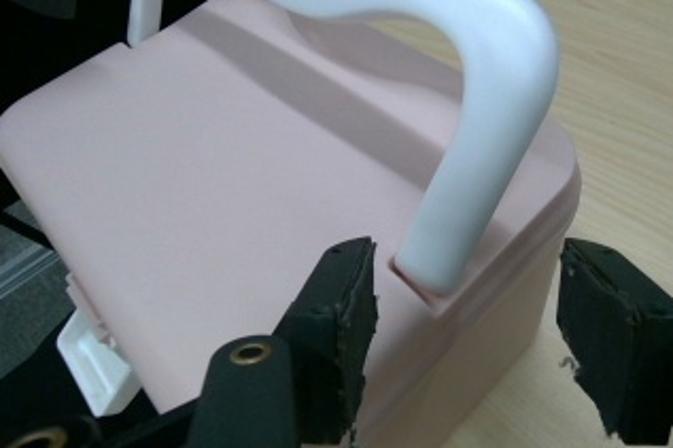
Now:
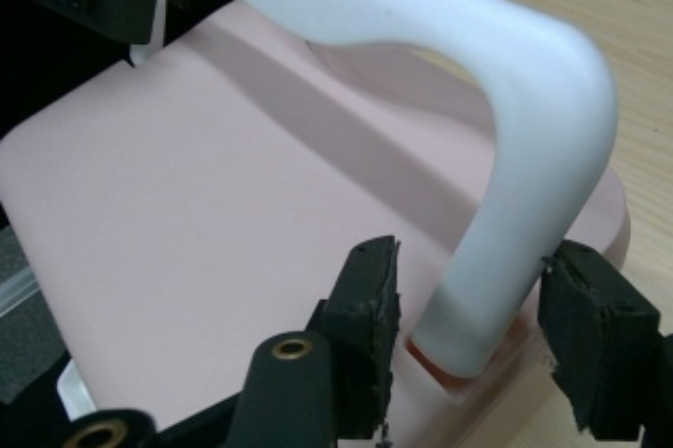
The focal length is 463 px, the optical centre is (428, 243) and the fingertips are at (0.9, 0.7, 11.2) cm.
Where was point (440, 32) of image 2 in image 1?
[418, 1]
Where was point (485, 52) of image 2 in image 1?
[454, 15]
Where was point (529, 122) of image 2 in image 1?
[491, 73]
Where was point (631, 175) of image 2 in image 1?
[591, 162]
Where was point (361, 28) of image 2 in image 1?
out of view
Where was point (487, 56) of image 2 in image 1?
[457, 19]
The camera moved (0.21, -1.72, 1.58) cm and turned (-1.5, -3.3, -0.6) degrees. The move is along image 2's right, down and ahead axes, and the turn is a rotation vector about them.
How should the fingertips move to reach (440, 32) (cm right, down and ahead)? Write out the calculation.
Same point in image 1: (418, 1)
Lens distortion: small
Corrected for the turn = (418, 1) rotated by (1.5, 3.3, 0.6) degrees = (447, -15)
Parallax in y = -15 - 32 = -47 px
Pixels from centre = -15 - 243 = -258 px
Depth = (focal length · move down - pixels from centre · move ahead) / parallax = (463 · (-1.72) - (-258) · 1.58) / (-47) = (-796.36 - (-407.64)) / (-47) = -388.72 / (-47) = 8.3 cm
Right of the camera = (x - centre x) · depth / focal length = (440 - 428) · 8.3 / 463 = 0.2 cm
Down from the camera = (y - centre y) · depth / focal length = (32 - 243) · 8.3 / 463 = -3.8 cm
Offset = (right, down, depth) - fingertips = (0.2, -3.8, 8.3) - (0.9, 0.7, 11.2) = (-0.7, -4.5, -2.9) cm
Between the fingers? no
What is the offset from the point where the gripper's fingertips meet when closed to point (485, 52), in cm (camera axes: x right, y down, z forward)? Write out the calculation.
Same point in image 1: (454, 15)
Lens distortion: small
Corrected for the turn = (454, 15) rotated by (1.5, 3.3, 0.6) degrees = (484, -1)
Parallax in y = -1 - 52 = -53 px
Pixels from centre = -1 - 243 = -244 px
Depth = (focal length · move down - pixels from centre · move ahead) / parallax = (463 · (-1.72) - (-244) · 1.58) / (-53) = (-796.36 - (-385.52)) / (-53) = -410.84 / (-53) = 7.8 cm
Right of the camera = (x - centre x) · depth / focal length = (485 - 428) · 7.8 / 463 = 1.0 cm
Down from the camera = (y - centre y) · depth / focal length = (52 - 243) · 7.8 / 463 = -3.2 cm
Offset = (right, down, depth) - fingertips = (1.0, -3.2, 7.8) - (0.9, 0.7, 11.2) = (0.1, -3.9, -3.4) cm
Between the fingers? no
